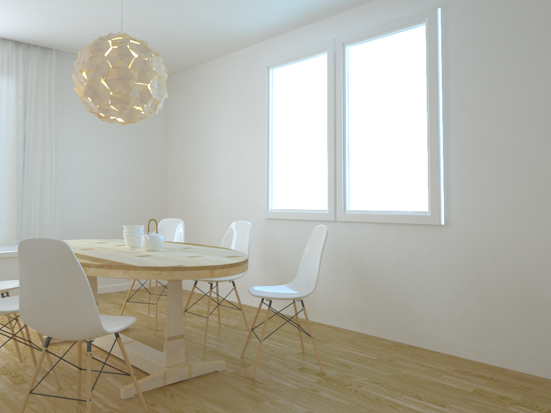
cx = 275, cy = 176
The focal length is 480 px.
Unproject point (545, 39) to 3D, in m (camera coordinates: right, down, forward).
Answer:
(1.67, -0.85, 2.94)

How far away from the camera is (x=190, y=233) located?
18.7ft

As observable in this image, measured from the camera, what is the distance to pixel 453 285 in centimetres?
331

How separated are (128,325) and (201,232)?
10.9 ft

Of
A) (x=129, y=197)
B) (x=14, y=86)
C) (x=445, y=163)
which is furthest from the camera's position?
(x=129, y=197)

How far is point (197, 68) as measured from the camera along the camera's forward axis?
18.8ft

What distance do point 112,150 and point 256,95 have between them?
1951 mm

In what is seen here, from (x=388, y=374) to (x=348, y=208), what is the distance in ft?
4.72

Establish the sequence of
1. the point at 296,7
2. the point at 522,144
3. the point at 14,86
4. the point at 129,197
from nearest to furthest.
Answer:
the point at 522,144 → the point at 296,7 → the point at 14,86 → the point at 129,197

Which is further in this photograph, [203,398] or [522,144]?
[522,144]

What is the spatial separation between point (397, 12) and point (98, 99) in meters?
2.34

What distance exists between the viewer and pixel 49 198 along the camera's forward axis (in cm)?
508

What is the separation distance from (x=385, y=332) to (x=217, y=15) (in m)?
3.01

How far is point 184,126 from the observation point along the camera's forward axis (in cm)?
590

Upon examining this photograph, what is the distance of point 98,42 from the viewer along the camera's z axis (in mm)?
3118

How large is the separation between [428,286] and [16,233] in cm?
394

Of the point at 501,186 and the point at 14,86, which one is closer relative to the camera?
the point at 501,186

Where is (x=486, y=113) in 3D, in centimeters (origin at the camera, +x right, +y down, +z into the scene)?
(141, -42, 319)

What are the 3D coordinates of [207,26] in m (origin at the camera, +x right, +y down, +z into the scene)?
(-0.63, -1.41, 4.47)

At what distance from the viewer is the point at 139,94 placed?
3.13m

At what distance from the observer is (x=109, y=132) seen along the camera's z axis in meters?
5.63

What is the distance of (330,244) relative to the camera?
413 centimetres

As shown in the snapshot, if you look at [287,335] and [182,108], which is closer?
[287,335]
